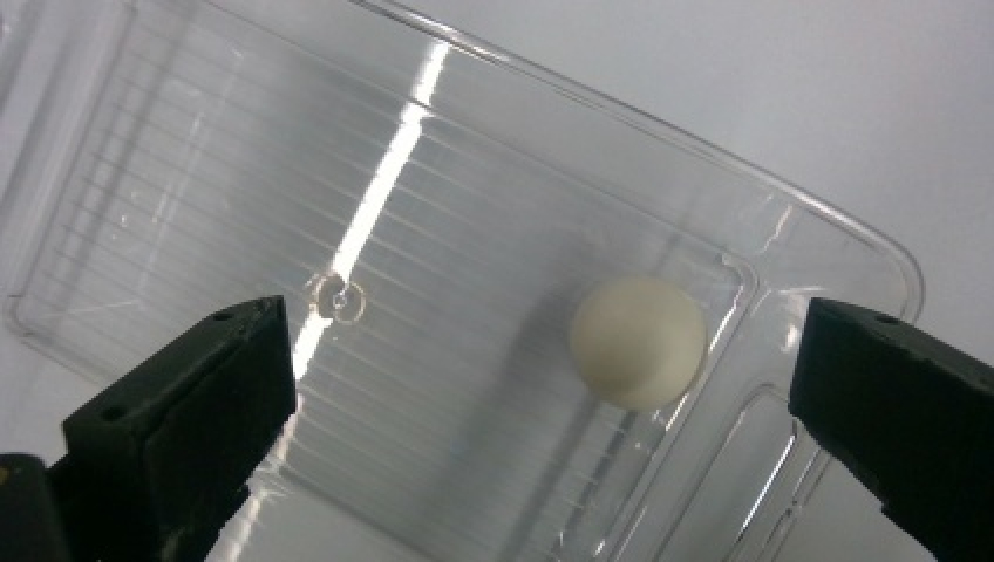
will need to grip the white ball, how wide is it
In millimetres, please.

That'd be about 46 mm.

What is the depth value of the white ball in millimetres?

The camera is 171 mm from the white ball.

